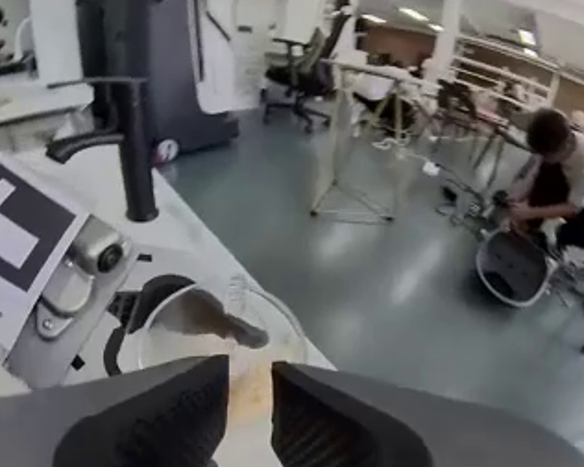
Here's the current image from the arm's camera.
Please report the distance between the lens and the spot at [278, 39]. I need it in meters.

1.95

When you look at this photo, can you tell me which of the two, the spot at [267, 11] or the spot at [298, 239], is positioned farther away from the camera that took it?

spot at [267, 11]

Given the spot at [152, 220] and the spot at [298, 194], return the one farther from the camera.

spot at [298, 194]

